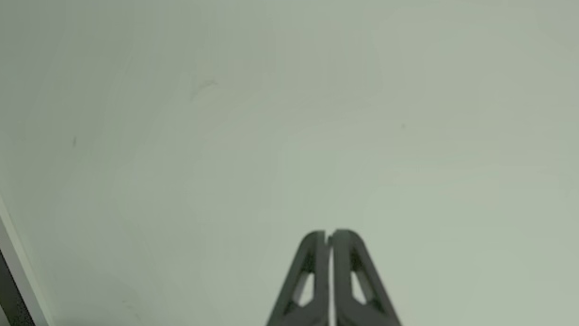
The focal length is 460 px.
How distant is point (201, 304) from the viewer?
714 mm

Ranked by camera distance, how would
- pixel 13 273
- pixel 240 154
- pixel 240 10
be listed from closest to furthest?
pixel 240 10 < pixel 240 154 < pixel 13 273

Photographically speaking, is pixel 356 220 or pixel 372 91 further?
pixel 356 220

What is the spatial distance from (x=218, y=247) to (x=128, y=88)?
0.247 m

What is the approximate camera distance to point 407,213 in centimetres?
61.4

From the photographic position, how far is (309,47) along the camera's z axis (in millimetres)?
528

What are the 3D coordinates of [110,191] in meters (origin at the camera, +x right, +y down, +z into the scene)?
(-0.240, 0.040, 0.633)

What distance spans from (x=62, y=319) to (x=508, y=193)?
0.717m

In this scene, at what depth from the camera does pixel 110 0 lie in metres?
0.521

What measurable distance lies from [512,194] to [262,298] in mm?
393

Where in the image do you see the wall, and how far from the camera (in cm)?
(469, 37), 51.0 cm

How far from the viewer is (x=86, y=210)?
0.649 meters

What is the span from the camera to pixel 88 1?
525mm

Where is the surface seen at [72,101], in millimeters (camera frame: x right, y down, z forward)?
(-262, -74, 578)

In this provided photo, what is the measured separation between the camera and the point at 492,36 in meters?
0.507

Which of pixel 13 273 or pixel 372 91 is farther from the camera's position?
pixel 13 273

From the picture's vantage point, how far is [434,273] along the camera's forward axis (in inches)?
25.84

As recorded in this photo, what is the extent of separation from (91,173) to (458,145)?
475 millimetres
